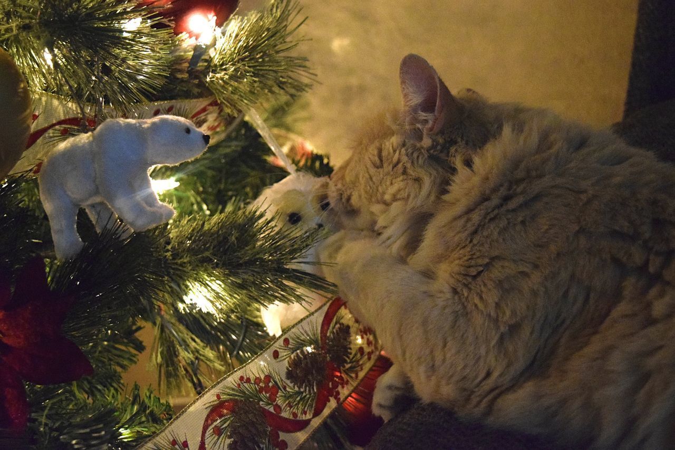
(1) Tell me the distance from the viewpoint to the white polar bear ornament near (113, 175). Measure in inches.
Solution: 20
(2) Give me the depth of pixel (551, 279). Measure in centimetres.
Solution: 56
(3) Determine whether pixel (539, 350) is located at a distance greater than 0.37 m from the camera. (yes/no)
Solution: yes
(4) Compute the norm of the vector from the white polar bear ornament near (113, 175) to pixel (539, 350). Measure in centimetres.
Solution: 33
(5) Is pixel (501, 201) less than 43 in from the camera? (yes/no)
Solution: yes
